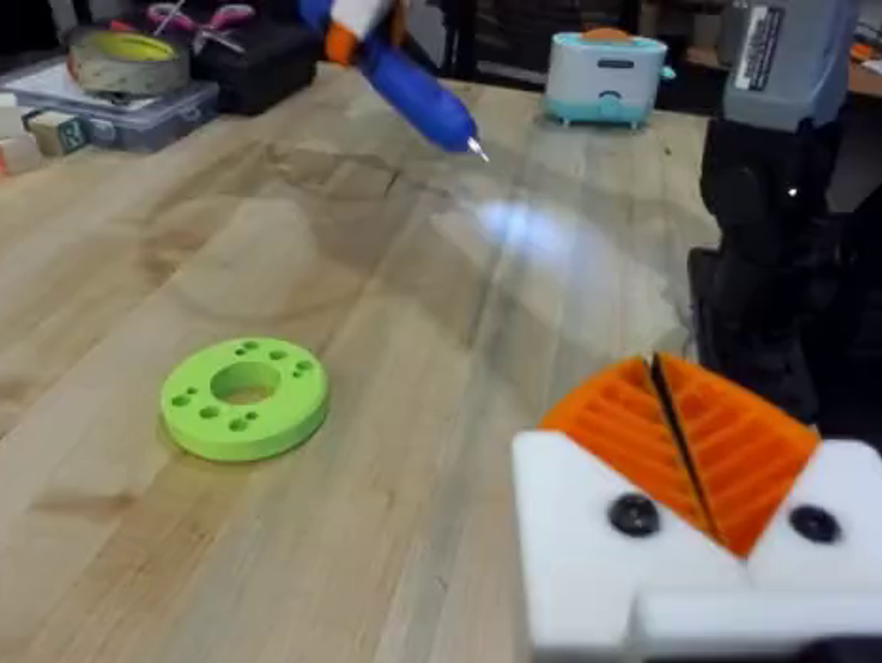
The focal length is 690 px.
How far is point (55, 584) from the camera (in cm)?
29.9
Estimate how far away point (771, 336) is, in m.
0.465
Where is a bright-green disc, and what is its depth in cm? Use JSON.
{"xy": [245, 391], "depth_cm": 40.3}
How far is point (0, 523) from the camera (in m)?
0.321
